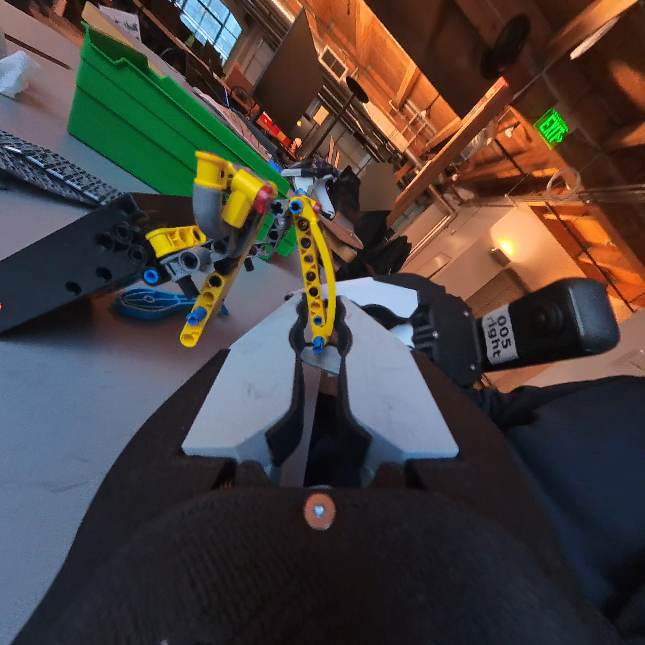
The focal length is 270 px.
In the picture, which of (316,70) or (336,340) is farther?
(316,70)

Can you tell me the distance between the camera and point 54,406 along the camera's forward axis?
124mm

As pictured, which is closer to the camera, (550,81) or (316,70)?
(316,70)

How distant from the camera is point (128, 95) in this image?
285 mm

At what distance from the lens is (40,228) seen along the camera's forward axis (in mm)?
186

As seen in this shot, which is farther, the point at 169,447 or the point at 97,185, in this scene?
the point at 97,185

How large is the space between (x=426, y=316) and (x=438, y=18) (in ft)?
15.015

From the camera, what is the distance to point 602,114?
3.018 meters

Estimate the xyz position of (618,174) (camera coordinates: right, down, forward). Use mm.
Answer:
(3400, -1695, 3107)

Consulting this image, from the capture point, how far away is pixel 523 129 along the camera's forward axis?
12.887ft

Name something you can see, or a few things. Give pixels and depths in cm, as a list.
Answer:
- green bin (157, 115): 29.9 cm
- black block (62, 258): 10.9 cm
- grey table (87, 384): 13.9 cm

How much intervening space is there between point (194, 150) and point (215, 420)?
1.214 feet

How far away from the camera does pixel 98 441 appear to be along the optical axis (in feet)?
0.413

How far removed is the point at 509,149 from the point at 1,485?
618.7cm

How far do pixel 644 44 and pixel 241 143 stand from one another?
4.056 m

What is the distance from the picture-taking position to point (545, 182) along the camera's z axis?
4200 millimetres

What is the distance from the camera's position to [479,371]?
8.35 inches

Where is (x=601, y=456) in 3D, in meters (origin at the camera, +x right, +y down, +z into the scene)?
(0.215, 0.103, 0.208)
